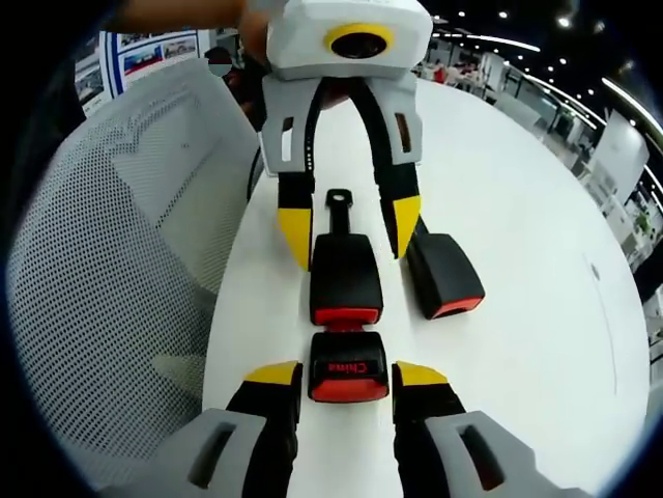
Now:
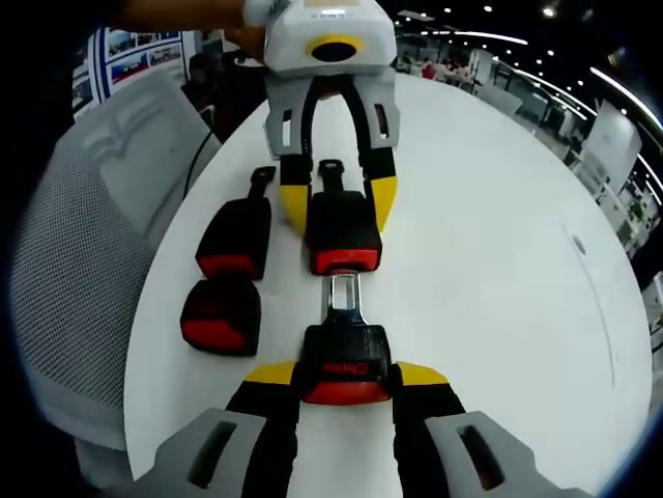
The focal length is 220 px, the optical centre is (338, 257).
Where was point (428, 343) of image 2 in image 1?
[498, 365]
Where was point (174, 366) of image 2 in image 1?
hidden
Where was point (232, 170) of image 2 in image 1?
hidden
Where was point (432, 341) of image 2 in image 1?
[500, 363]
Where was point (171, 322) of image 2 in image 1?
hidden
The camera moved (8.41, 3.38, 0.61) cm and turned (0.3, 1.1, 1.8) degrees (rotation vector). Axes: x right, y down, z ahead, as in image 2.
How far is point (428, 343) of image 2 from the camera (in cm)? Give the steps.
Same point in image 1: (498, 365)
Lens distortion: too large to triangulate
Depth by eye: about 14.2 cm
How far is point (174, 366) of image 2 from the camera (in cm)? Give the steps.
Same point in image 1: hidden, so can't triangulate
Depth by eye: about 11.8 cm
